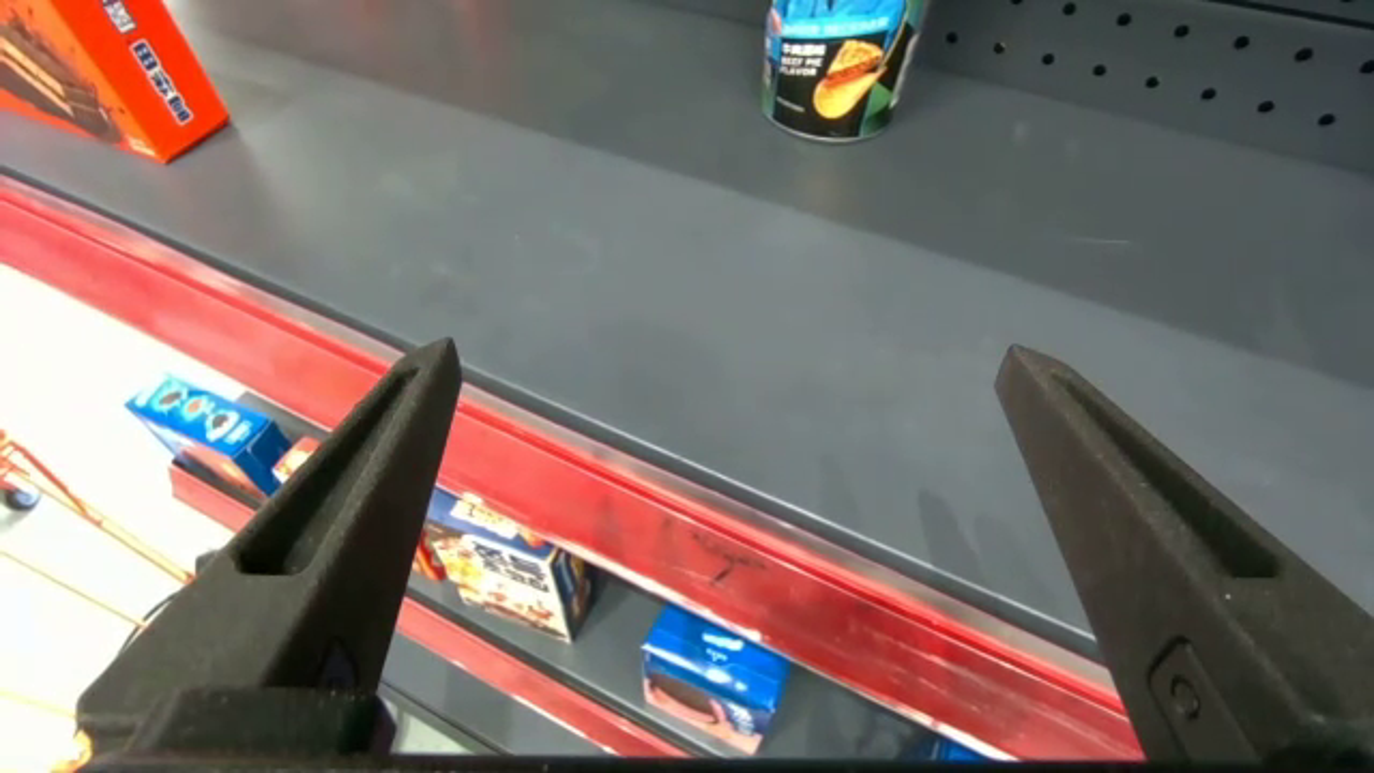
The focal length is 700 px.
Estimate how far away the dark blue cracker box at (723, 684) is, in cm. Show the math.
Physical span ≈ 8.7 cm
Edge pixels: (644, 644), (774, 710)
Span in pixels = √((774 − 644)² + (710 − 644)²) = 146 px
Depth = focal length × physical span ÷ span in pixels = 700 × 8.7 ÷ 146 = 41.7 cm
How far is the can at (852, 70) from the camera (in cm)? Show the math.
Physical span ≈ 6.8 cm
Edge pixels: (765, 70), (904, 70)
Span in pixels = 904 − 765 = 139 px
Depth = focal length × physical span ÷ span in pixels = 700 × 6.8 ÷ 139 = 34.2 cm
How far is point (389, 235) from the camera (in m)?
0.315
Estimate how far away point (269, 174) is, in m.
0.336
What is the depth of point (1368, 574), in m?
0.206
